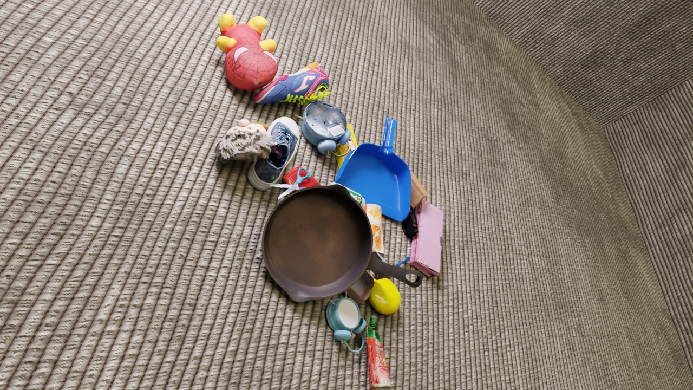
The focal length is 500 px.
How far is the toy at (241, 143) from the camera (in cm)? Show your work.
Edge pixels: (217, 144), (273, 144)
Actual size: about 12.2 cm
Size in the image = 273 - 217 = 56 px
Distance from the camera = focal length * actual size / size in the image = 500 * 12.2 / 56 = 108.9 cm
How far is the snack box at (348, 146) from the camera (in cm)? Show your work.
Edge pixels: (354, 131), (337, 166)
Actual size: about 10.5 cm
Size in the image = sqrt((354 - 337)^2 + (166 - 131)^2) = 39 px
Distance from the camera = focal length * actual size / size in the image = 500 * 10.5 / 39 = 134.6 cm
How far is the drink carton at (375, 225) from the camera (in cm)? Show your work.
Edge pixels: (371, 203), (379, 253)
Actual size: about 12.7 cm
Size in the image = sqrt((379 - 371)^2 + (253 - 203)^2) = 51 px
Distance from the camera = focal length * actual size / size in the image = 500 * 12.7 / 51 = 124.5 cm
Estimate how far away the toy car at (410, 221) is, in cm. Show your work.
Edge pixels: (410, 210), (415, 235)
Actual size: about 7.2 cm
Size in the image = sqrt((415 - 410)^2 + (235 - 210)^2) = 25 px
Distance from the camera = focal length * actual size / size in the image = 500 * 7.2 / 25 = 144.0 cm
